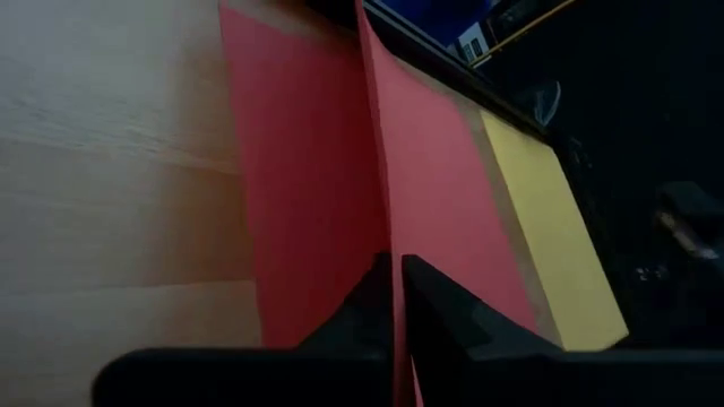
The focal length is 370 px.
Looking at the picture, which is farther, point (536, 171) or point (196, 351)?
point (536, 171)

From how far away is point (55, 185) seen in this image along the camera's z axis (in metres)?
0.107

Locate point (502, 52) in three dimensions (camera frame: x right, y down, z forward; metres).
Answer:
(0.508, -0.571, 1.343)

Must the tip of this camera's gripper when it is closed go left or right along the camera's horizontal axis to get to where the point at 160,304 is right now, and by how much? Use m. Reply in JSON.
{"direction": "left", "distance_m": 0.075}

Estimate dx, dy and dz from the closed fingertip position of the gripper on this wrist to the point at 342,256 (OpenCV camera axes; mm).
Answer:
(-21, 4, 63)

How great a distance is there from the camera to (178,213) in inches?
5.09

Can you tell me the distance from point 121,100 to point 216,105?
3.6 centimetres

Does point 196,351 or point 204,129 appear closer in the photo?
point 196,351

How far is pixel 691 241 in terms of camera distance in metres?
0.229

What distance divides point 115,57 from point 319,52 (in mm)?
117

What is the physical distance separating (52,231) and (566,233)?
18.53 inches

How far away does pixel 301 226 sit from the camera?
0.538ft

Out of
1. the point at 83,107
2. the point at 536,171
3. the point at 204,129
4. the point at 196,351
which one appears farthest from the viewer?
the point at 536,171

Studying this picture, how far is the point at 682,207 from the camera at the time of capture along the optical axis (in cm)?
22.8

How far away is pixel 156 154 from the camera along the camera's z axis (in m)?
0.131

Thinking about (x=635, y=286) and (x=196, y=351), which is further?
(x=635, y=286)

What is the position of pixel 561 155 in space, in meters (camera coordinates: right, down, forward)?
(0.295, -0.078, 0.546)

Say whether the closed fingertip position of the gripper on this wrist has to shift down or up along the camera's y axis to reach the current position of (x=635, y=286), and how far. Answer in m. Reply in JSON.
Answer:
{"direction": "down", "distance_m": 0.089}

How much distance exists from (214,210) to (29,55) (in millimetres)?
73

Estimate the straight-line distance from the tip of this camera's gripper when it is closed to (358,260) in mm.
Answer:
69

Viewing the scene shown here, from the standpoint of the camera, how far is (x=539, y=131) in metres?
0.482

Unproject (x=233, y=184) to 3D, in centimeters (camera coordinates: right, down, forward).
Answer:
(-5.4, -0.9, 14.9)

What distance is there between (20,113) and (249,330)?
97 millimetres

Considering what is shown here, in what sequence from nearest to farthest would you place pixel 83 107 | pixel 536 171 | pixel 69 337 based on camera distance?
1. pixel 69 337
2. pixel 83 107
3. pixel 536 171

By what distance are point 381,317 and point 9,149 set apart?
115 millimetres

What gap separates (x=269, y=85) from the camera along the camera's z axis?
0.184 metres

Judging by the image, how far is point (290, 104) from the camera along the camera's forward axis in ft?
0.617
